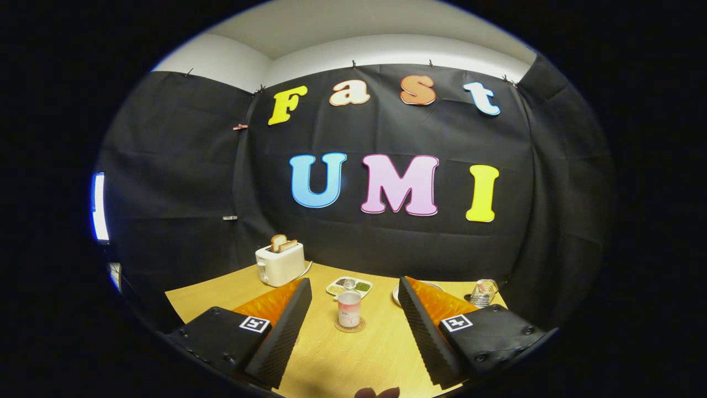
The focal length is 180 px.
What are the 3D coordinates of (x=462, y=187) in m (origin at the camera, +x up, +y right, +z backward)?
(0.098, 0.464, -0.710)

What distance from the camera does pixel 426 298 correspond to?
101 mm

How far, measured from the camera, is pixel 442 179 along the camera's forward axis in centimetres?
73.5

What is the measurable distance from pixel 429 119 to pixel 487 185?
17.76 inches

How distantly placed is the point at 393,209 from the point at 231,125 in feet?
4.296

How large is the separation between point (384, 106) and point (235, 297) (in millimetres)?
1184

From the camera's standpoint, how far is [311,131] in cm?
91.0

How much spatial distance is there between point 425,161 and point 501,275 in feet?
2.574

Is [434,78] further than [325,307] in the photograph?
Yes

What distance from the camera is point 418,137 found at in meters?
0.756

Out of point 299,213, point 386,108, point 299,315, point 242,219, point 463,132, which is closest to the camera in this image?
point 299,315

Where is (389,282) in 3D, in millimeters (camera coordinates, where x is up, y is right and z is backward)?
(-354, 126, -665)

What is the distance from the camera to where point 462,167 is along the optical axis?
707 millimetres

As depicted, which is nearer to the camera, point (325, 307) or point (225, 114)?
point (325, 307)

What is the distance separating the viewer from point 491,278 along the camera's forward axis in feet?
2.189

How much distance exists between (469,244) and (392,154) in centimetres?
59.6

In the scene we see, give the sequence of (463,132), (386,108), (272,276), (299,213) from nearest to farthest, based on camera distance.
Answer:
(272,276) → (463,132) → (386,108) → (299,213)

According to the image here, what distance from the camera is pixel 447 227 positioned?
73.5 cm

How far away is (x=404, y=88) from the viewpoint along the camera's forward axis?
0.755m

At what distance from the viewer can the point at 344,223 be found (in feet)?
2.852

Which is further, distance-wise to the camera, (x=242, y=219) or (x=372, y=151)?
(x=242, y=219)

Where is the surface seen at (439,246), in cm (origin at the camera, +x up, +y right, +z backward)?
(-20.8, 36.7, -74.7)

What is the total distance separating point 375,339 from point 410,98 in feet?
3.712
